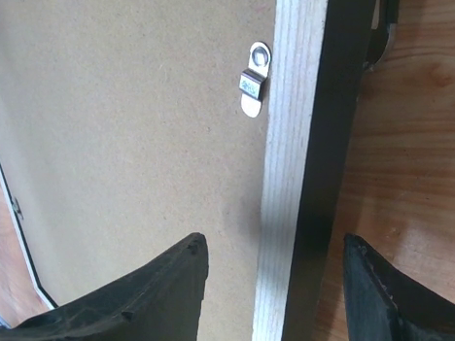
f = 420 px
Projected onto the approach axis, the distance from the fingertips to the small metal clip located at column 255, row 75 comes to four centimetres.
